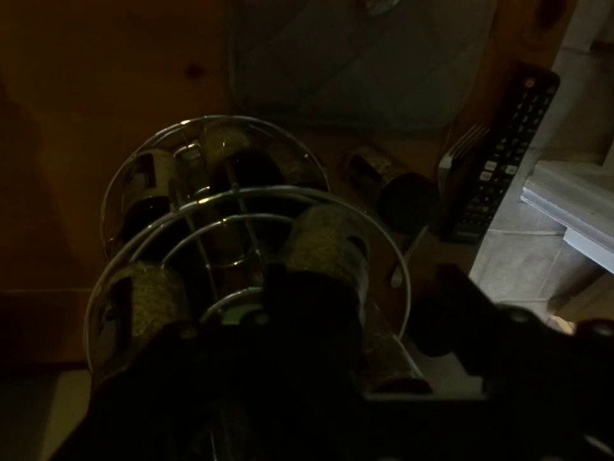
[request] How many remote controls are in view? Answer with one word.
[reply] One
[request] Is it the case that the spot at pixel (x=103, y=202) lies farther from the camera than the fork at pixel (x=457, y=153)? (Y/N)
[reply] N
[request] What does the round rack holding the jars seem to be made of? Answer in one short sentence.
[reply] It seems to be made of shiny metal wire.
[request] quick check: the remote at pixel (x=506, y=153) or the loose jar at pixel (x=393, y=189) closer to cam?
[reply] the loose jar
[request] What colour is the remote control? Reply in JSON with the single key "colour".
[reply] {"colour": "black"}
